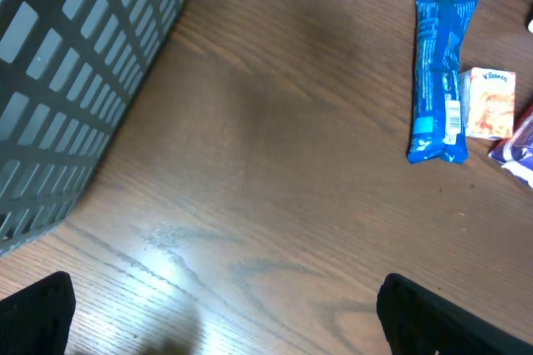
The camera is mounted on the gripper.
The in-plane displacement between the gripper axis and the blue packet at column 444, row 15 amounts to 249 mm to the right and 80 mm up.
Only counting the approach direction, the orange snack packet at column 489, row 85 is forward of the fingertip plane by 292 mm.
The horizontal and vertical correction to target the orange snack packet at column 489, row 85 is 294 mm to the right and 10 mm up.
The blue packet at column 444, row 15 has a depth from the camera of 358 mm.
